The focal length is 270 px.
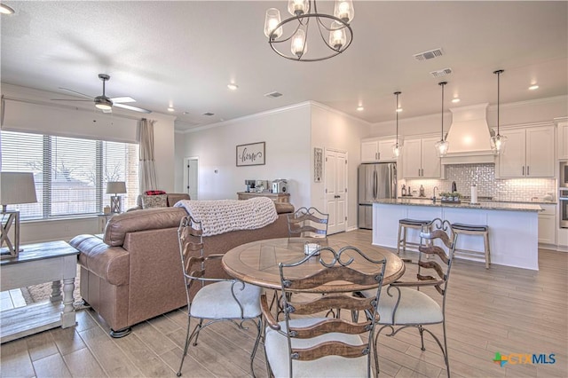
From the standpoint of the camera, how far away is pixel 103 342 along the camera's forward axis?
2080 millimetres

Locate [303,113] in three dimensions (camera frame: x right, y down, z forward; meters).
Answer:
(0.43, -1.69, 5.96)

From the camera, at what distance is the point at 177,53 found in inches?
145

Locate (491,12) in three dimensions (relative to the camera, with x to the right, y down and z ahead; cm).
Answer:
(213, -181, 275)

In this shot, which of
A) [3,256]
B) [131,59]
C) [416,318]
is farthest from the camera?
[131,59]

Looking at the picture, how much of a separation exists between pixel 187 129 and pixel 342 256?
835 centimetres

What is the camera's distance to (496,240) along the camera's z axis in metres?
4.13

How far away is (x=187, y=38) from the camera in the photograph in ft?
10.8

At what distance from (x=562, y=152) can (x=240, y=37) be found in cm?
610

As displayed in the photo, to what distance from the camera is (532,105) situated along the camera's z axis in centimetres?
569

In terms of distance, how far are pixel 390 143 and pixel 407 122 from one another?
1012mm

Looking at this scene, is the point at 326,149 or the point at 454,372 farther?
the point at 326,149

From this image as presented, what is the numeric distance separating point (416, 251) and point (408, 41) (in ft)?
11.4

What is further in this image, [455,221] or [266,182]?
[266,182]

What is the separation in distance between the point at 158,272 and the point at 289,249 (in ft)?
3.94

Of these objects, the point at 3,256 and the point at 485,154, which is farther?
the point at 485,154

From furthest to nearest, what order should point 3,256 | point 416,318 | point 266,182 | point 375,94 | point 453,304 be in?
1. point 266,182
2. point 375,94
3. point 453,304
4. point 3,256
5. point 416,318

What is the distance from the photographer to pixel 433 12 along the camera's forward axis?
109 inches

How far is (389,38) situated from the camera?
10.6 feet

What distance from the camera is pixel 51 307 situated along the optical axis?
2.42 metres

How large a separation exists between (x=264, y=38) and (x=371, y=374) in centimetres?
345

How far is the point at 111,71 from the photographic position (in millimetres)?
4293

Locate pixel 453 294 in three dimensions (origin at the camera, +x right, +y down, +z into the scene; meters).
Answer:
(1.92, 1.20, 3.04)
